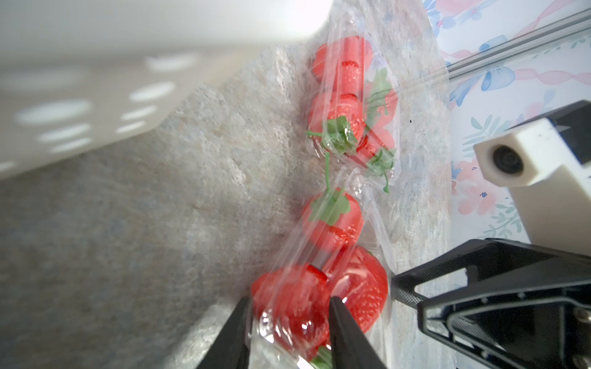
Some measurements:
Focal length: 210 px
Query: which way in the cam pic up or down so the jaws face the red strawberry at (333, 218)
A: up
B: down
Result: A
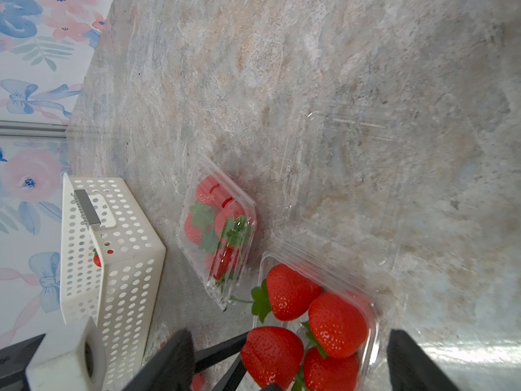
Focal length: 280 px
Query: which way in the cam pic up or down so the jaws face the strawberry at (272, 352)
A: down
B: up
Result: A
